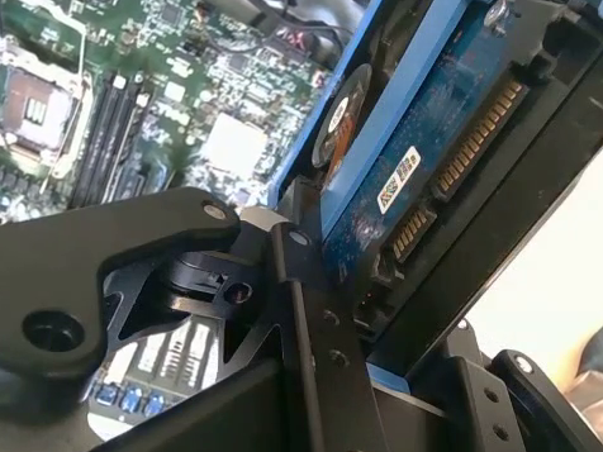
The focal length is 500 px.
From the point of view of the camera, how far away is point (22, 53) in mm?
413

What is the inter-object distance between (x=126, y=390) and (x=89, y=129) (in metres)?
0.225

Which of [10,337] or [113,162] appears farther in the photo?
[113,162]

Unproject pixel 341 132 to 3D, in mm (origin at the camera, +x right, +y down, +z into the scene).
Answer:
(13, -30, 160)

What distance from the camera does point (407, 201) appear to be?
10.7 cm

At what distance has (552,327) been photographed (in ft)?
1.908

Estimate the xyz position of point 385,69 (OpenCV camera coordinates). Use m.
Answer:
(0.025, -0.047, 0.150)

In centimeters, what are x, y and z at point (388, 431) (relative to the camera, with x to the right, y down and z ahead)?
(1.5, 3.5, 8.4)

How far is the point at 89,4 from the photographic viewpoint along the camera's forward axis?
39.6cm

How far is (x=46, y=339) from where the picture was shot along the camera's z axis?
0.232ft

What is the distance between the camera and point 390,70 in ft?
0.478

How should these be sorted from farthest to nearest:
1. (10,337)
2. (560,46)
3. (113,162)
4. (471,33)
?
(113,162)
(471,33)
(560,46)
(10,337)

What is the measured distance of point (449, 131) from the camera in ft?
0.337

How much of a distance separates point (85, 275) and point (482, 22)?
0.092m

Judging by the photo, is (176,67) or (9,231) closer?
(9,231)

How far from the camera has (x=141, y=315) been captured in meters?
0.102

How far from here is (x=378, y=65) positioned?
156 mm

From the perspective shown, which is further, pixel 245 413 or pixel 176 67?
pixel 176 67

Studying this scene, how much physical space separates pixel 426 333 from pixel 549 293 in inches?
20.27

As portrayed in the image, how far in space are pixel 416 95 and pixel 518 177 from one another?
0.038 meters

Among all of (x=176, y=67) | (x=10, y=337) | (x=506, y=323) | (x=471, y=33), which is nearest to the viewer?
(x=10, y=337)

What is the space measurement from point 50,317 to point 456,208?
7.4 centimetres

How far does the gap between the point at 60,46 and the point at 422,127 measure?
388 mm
